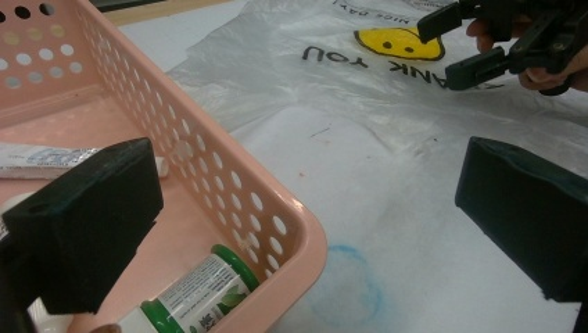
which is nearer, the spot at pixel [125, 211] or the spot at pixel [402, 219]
The spot at pixel [125, 211].
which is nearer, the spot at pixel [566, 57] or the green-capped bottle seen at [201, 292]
The green-capped bottle seen at [201, 292].
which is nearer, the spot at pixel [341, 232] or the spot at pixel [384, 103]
The spot at pixel [341, 232].
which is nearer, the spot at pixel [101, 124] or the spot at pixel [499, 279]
The spot at pixel [499, 279].
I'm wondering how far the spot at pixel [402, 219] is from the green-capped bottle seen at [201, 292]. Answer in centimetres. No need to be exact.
14cm.
